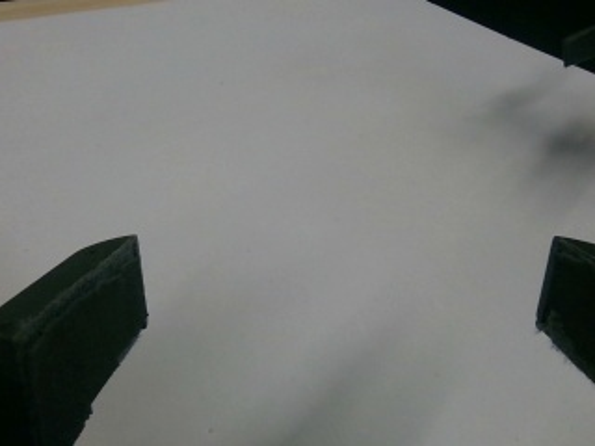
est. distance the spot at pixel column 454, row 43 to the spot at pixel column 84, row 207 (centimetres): 45.4
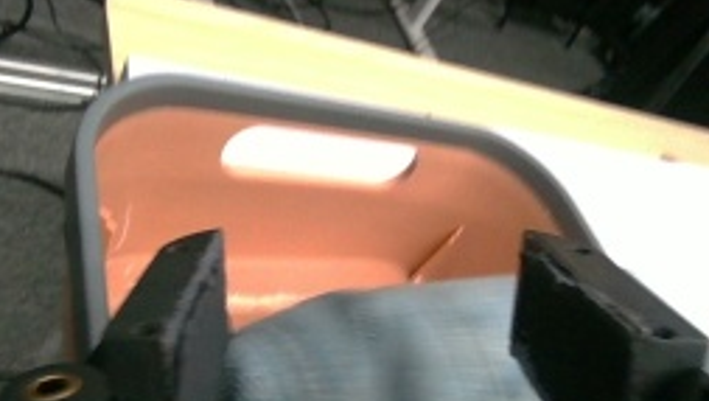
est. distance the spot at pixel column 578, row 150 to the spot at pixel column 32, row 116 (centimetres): 100.8
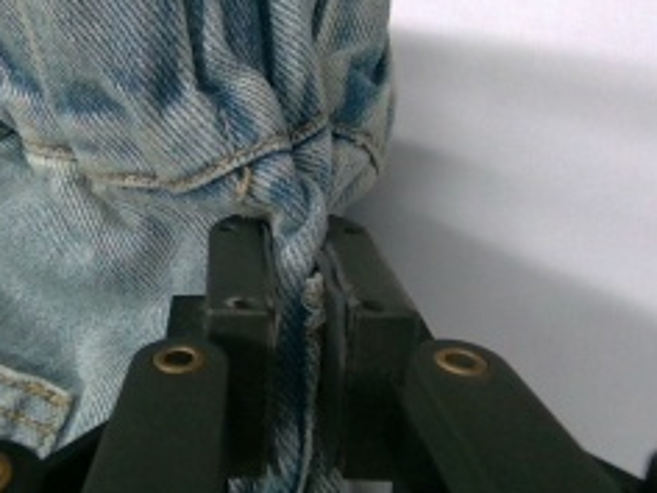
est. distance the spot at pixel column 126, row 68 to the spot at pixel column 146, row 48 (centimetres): 0.4
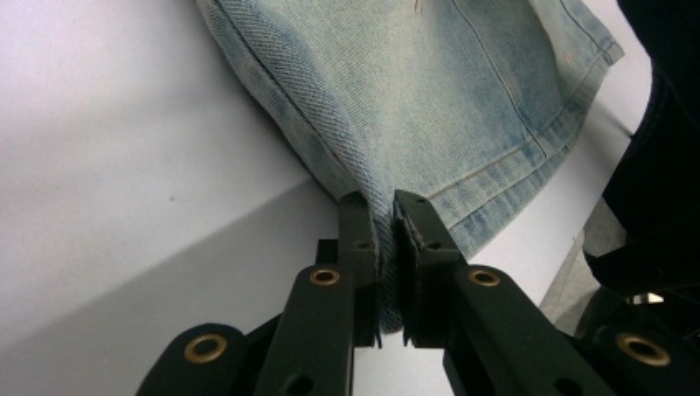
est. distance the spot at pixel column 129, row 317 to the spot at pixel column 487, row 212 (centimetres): 15.4
